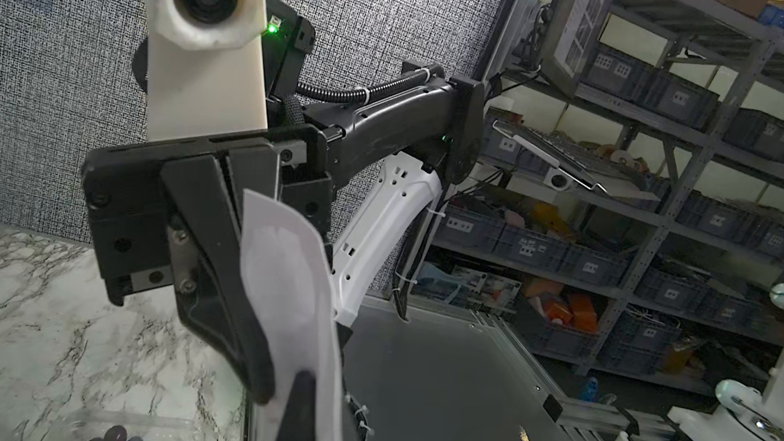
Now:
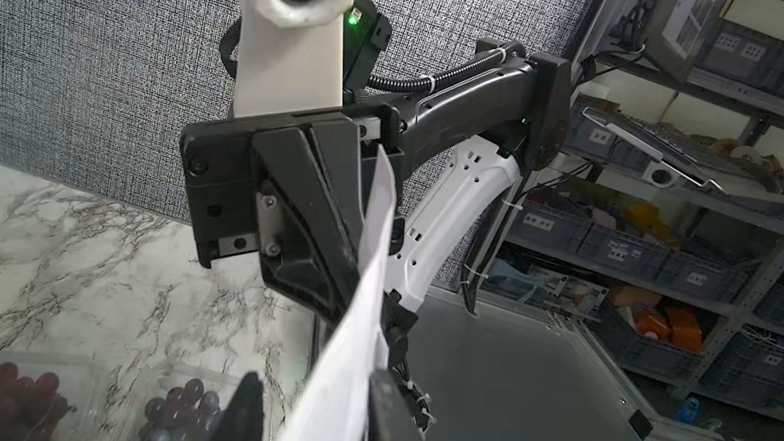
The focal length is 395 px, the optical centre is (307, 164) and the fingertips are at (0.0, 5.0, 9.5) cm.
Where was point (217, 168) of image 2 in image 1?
[122, 200]
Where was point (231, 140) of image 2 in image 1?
[138, 170]
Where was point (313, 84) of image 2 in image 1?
[231, 107]
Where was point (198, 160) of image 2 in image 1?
[99, 191]
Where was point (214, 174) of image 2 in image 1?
[118, 206]
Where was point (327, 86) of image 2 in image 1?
[247, 109]
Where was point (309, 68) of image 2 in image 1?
[225, 91]
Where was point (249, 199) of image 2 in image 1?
[161, 232]
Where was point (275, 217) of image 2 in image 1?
[189, 252]
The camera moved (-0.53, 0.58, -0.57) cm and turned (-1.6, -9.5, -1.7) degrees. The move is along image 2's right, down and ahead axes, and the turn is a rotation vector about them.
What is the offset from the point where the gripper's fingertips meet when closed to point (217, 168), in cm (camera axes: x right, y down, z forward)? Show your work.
Same point in image 1: (122, 200)
Lens distortion: small, but non-square pixels can throw off triangulation
Depth ≈ 15.0 cm
Right of the camera = (x - centre x) · depth / focal length = (217 - 307) · 15.0 / 395 = -3.4 cm
Down from the camera = (y - centre y) · depth / focal length = (168 - 164) · 15.0 / 395 = 0.2 cm
From the fingertips = (right, down, depth) - fingertips = (-3.4, 0.2, 15.0) - (0.0, 5.0, 9.5) = (-3.4, -4.8, 5.5) cm
Would closing now pinch that exact spot? no
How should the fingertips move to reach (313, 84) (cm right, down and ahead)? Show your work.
Same point in image 1: (231, 107)
Lens distortion: small
Corrected for the turn = (231, 107) rotated by (1.6, 9.5, 1.7) degrees = (299, 96)
Shift in x = 299 - 313 = -14 px
Pixels from centre = 299 - 307 = -8 px
Depth = (focal length · move right - pixels from centre · move ahead) / shift = (395 · (-0.53) - (-8) · (-0.57)) / (-14) = (-209.35 - 4.56) / (-14) = -213.91 / (-14) = 15.3 cm
Right of the camera ≈ 0.2 cm
Down from the camera ≈ -2.9 cm
From the fingertips = (right, down, depth) - fingertips = (0.2, -2.9, 15.3) - (0.0, 5.0, 9.5) = (0.2, -7.9, 5.8) cm
Would closing now pinch that exact spot? no
